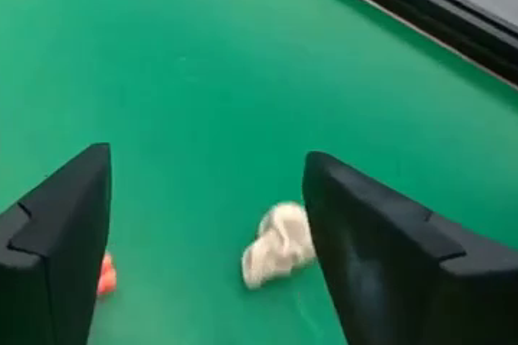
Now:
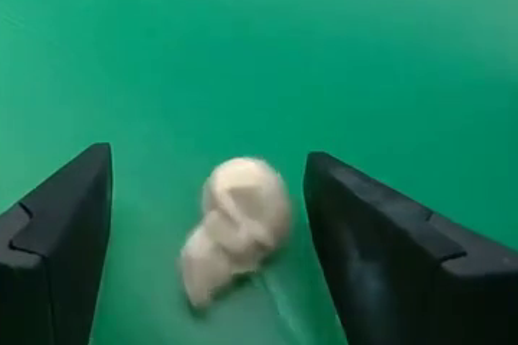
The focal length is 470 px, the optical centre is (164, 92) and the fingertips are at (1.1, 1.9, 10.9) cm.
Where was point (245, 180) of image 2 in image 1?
[291, 215]
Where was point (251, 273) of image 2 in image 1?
[286, 275]
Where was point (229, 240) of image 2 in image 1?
[277, 248]
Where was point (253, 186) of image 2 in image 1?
[296, 220]
